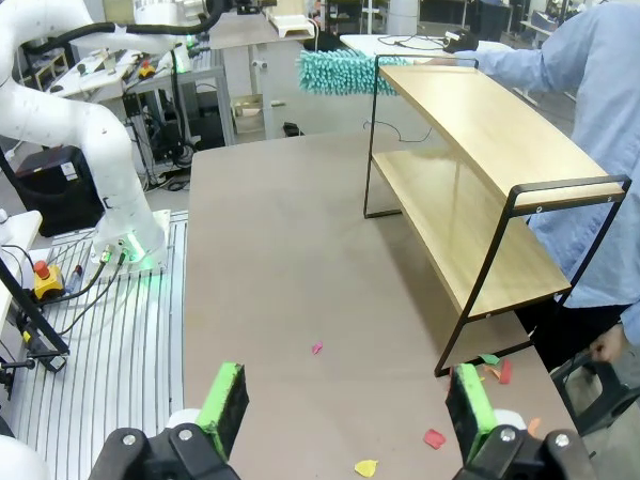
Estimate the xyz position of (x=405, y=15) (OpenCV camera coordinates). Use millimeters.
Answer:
(561, -1487, 2213)

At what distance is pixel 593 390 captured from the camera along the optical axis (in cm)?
128.5

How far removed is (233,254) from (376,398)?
15.93 inches

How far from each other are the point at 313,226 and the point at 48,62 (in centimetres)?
421.5

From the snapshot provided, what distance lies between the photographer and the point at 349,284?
715mm

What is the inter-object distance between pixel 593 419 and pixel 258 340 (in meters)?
1.198

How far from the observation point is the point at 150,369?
28.80 inches

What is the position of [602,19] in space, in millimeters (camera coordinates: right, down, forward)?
(493, -393, 464)

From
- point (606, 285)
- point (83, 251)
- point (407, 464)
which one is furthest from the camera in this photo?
point (83, 251)

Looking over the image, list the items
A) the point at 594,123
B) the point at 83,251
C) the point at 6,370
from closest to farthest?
the point at 594,123
the point at 6,370
the point at 83,251

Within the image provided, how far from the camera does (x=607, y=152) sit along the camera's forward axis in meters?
0.493

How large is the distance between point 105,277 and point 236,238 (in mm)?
409

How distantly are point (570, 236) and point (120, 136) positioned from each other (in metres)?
0.923

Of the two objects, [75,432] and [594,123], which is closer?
[594,123]

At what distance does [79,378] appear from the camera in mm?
699

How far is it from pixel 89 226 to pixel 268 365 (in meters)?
2.140

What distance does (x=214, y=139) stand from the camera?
241.9cm

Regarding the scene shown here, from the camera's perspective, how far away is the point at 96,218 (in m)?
2.197

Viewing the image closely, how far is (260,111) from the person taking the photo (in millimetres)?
3036

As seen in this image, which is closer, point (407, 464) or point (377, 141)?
point (407, 464)

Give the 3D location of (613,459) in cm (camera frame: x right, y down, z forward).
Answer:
(122.4, 89.4, 106.6)

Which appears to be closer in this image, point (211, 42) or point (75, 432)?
point (75, 432)

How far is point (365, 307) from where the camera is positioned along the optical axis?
67.6cm
